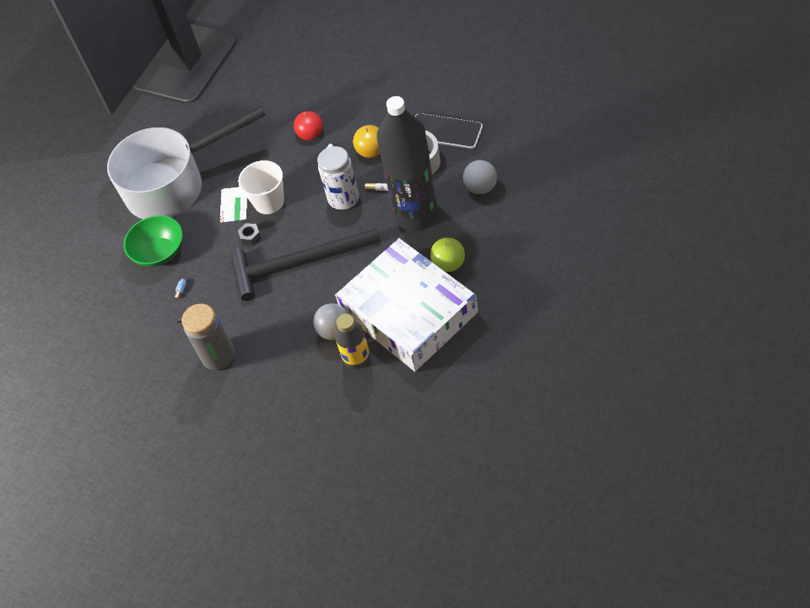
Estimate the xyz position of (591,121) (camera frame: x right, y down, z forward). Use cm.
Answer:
(38.1, -37.2, 219.5)

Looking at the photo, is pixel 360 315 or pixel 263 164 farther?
pixel 263 164

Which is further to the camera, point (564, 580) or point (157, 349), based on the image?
point (157, 349)

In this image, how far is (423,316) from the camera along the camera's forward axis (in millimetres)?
1918

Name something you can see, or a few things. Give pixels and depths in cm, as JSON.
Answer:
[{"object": "pot", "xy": [160, 164], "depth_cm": 227.3}, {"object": "card", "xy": [233, 204], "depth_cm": 219.1}]

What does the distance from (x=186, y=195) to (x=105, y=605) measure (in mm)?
824

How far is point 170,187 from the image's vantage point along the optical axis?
2127mm

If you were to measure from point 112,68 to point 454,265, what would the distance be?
82.3 cm

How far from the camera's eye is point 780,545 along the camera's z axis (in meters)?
1.675

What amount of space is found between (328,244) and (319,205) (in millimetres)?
124

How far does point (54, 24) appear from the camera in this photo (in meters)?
2.568

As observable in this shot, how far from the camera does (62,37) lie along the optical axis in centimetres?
253.9

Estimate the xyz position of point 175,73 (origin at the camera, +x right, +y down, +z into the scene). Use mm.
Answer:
(-514, -514, 2410)

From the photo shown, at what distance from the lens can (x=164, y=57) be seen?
2444 millimetres

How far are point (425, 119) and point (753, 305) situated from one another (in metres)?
0.767

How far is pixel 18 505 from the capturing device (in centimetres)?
187.9

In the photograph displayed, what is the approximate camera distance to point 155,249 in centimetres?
214.9

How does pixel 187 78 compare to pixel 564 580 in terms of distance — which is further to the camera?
pixel 187 78
